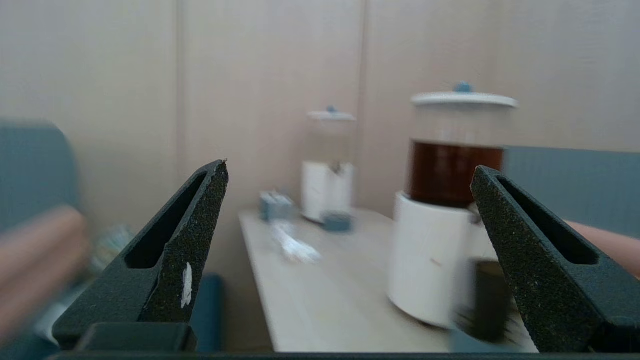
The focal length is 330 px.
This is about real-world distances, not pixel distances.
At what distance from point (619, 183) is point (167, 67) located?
1771mm

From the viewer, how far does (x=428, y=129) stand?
2.065 feet

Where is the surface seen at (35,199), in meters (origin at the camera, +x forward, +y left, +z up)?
(0.969, 0.852, -0.047)

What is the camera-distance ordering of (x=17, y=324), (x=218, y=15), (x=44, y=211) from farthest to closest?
(x=218, y=15) > (x=44, y=211) > (x=17, y=324)

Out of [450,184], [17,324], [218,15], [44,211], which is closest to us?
[450,184]

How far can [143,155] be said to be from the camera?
1.325 m

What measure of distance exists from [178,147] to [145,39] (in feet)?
1.427

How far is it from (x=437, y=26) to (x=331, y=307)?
4.886 ft

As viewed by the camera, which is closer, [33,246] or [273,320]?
[273,320]

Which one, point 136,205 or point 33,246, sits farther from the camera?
point 136,205

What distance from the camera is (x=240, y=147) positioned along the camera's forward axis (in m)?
1.442

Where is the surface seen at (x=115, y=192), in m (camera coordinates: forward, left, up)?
(1.310, 0.828, -0.033)

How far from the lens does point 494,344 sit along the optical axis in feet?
1.681

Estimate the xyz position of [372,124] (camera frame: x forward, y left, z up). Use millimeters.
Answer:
(1591, -256, 292)

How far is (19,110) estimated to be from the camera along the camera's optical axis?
1.164 meters

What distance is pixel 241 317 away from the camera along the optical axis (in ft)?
5.053

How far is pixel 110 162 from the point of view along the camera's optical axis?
129.0 centimetres

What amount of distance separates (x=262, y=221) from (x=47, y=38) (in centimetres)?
102.0

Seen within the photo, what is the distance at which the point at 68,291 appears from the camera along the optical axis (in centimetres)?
105.6

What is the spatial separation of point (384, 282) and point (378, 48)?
1159 mm

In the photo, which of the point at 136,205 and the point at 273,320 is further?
the point at 136,205

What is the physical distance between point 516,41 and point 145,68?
1.736 metres

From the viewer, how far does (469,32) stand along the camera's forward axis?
164.5cm
